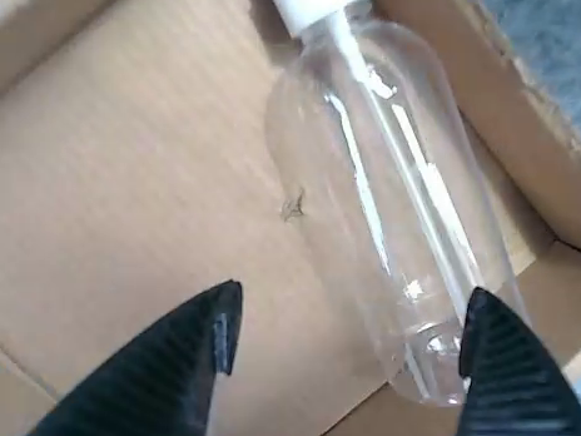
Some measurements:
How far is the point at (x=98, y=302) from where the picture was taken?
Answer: 168 mm
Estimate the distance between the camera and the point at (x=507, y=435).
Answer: 83 mm
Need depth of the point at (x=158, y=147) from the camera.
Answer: 161 mm
